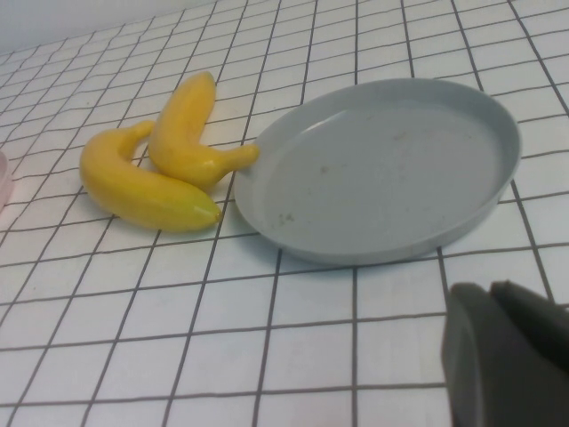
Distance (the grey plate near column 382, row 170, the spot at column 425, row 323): 13 centimeters
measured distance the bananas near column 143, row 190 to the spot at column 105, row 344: 11 centimeters
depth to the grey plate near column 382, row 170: 38 centimeters
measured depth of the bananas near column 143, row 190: 39 centimeters
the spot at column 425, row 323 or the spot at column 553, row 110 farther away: the spot at column 553, row 110
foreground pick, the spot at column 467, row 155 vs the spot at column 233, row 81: the spot at column 467, row 155
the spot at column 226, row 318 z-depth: 32 centimeters
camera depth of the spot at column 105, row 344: 33 centimeters
